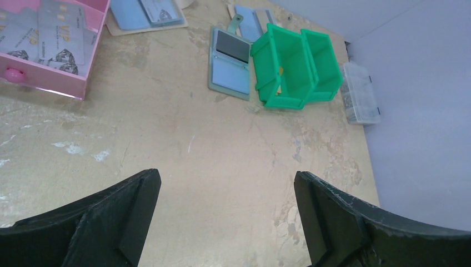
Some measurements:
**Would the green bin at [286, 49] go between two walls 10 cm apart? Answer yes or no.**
no

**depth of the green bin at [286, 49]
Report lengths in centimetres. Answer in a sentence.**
That's 62.8 cm.

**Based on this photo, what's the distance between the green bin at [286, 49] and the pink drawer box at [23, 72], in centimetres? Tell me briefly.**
approx 53.6 cm

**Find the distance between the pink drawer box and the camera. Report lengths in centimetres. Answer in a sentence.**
It's roughly 29.6 cm from the lens.

